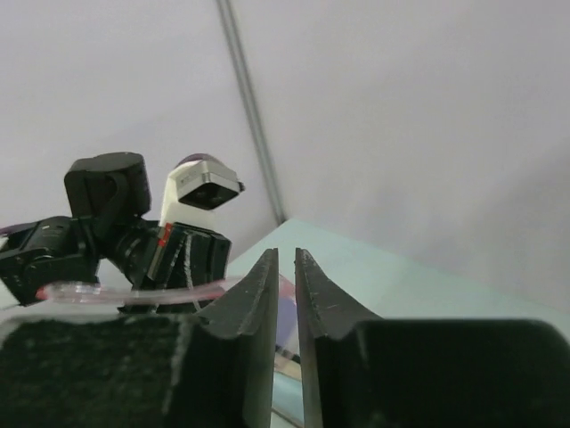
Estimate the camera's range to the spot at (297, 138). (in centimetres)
The depth is 90.0 cm.
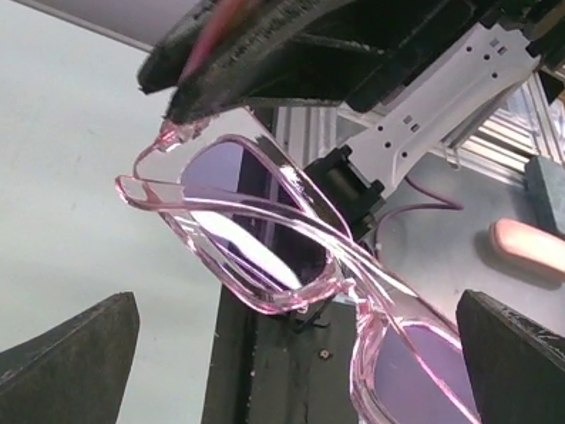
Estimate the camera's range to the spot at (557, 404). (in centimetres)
The depth is 9.0 cm.
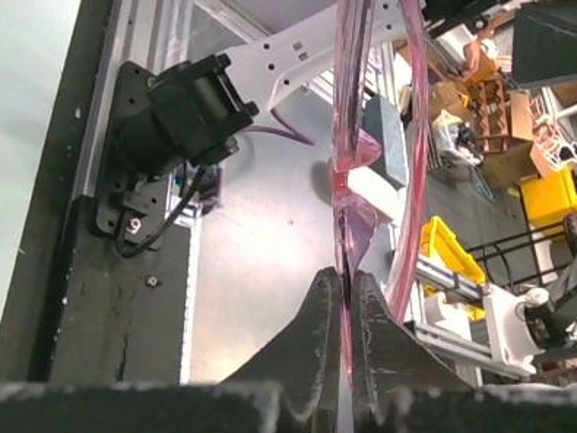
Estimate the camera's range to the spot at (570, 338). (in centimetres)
The depth is 100.2 cm.
